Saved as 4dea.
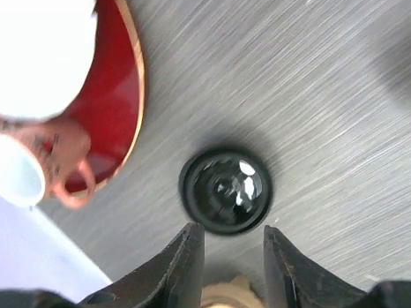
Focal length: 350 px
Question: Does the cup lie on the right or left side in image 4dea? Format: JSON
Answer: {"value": "left"}

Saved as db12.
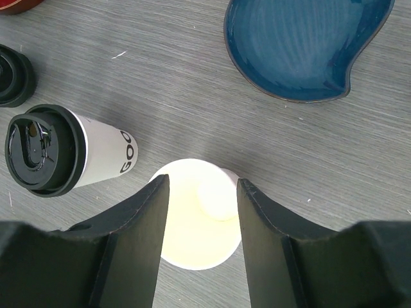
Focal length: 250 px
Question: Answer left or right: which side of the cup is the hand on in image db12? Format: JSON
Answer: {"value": "right"}

